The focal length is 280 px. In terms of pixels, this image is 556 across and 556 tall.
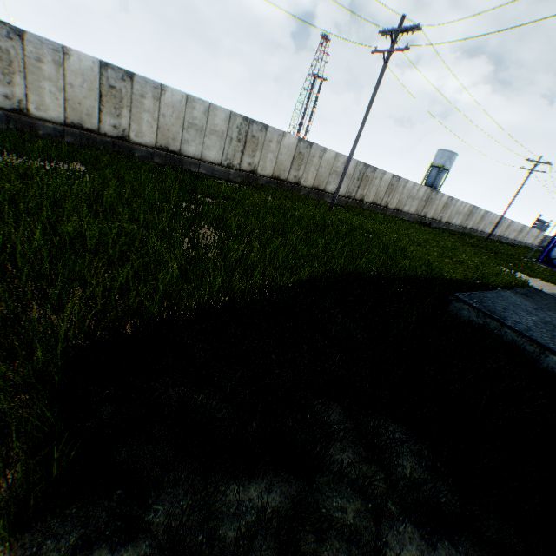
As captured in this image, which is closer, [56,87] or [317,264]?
[317,264]

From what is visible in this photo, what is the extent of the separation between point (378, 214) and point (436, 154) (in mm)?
48162

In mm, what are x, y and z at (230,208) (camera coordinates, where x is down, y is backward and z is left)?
(-2476, -9844, 1677)

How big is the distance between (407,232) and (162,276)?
1695cm

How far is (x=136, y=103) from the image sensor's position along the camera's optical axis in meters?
13.1

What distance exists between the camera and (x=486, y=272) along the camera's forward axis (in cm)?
1436

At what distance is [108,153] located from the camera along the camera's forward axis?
12148 millimetres

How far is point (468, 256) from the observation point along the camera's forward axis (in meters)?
17.6

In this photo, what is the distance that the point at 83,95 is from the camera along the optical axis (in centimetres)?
1206

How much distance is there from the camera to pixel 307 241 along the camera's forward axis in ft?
30.0

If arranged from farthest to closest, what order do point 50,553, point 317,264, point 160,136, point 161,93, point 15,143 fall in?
1. point 160,136
2. point 161,93
3. point 15,143
4. point 317,264
5. point 50,553

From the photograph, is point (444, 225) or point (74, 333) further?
point (444, 225)

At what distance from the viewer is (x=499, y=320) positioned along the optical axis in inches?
263

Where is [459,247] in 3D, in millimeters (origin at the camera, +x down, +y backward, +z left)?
(-2290, -20641, -13449)

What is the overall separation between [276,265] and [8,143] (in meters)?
9.38

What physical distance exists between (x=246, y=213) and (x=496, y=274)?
43.5 feet

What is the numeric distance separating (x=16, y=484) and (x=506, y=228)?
193 ft

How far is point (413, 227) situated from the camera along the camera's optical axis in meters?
23.6

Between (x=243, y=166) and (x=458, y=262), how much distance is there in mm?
13280

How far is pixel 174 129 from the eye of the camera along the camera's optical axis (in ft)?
47.3

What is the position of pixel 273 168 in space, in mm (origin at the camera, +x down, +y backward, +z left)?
(-7231, -18438, 317)

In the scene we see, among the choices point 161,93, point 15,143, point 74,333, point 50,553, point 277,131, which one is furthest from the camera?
point 277,131

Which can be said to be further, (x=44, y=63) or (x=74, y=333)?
(x=44, y=63)
